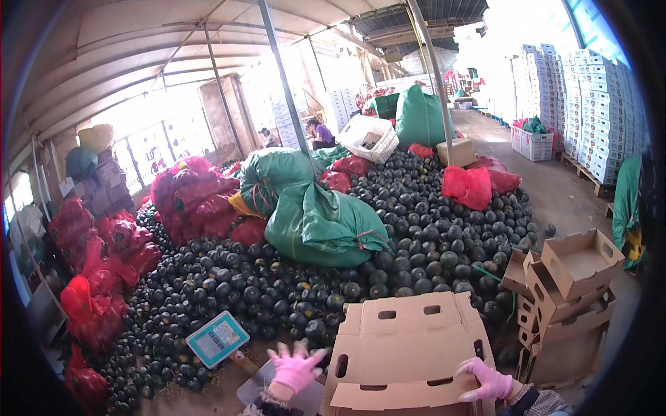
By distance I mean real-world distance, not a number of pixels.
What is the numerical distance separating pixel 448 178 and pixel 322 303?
4.259ft

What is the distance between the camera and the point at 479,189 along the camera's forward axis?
4.371 feet

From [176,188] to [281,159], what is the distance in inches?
57.80

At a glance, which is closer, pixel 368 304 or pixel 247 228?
pixel 368 304

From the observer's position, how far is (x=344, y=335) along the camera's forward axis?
0.525 metres

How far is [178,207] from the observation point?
6.326 feet

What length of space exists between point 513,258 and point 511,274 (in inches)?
4.66

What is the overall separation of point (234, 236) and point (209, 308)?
2.879ft

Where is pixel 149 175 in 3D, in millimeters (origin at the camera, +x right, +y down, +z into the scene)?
(-5424, -662, 4594)

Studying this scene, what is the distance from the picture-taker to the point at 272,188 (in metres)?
1.680

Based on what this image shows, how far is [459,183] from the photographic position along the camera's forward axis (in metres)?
1.442

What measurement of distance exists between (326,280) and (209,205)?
1.471 metres

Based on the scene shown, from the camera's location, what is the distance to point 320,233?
1.076 metres

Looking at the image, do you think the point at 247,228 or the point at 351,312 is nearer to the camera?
the point at 351,312

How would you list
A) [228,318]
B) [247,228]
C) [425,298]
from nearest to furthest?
[425,298] → [228,318] → [247,228]

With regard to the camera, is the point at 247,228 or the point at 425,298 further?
the point at 247,228

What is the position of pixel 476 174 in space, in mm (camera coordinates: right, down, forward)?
(1136, -181, 1380)

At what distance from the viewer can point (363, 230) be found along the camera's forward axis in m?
1.150

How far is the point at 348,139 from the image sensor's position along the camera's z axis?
2.595 m

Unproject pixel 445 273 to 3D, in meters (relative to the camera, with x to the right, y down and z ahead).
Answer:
(0.582, 0.391, 0.927)

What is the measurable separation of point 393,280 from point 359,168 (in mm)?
1458

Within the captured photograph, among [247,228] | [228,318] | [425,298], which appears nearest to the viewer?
[425,298]

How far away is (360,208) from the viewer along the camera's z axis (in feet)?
4.118
